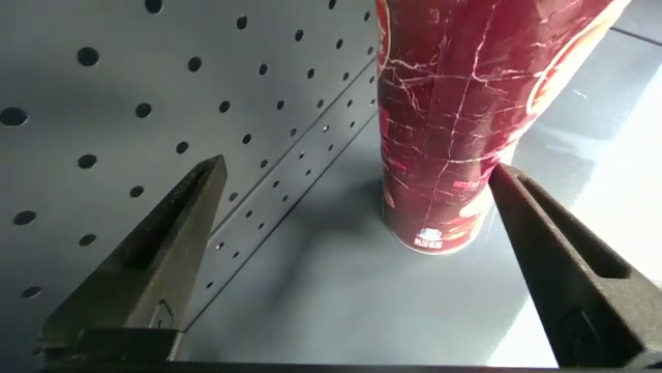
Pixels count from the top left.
Which has more distance from the camera: the spot at pixel (164, 62) or the spot at pixel (587, 176)? Answer: the spot at pixel (587, 176)
Which has more distance from the camera: the spot at pixel (594, 326) or the spot at pixel (167, 39)? Answer: the spot at pixel (167, 39)
Which has more distance from the camera: the spot at pixel (354, 258) or the spot at pixel (398, 29)? Answer: the spot at pixel (354, 258)
Need depth of the spot at pixel (619, 323) from the camera. Use cm. No need to be exact. Say it as you would aloud. Answer: seven centimetres
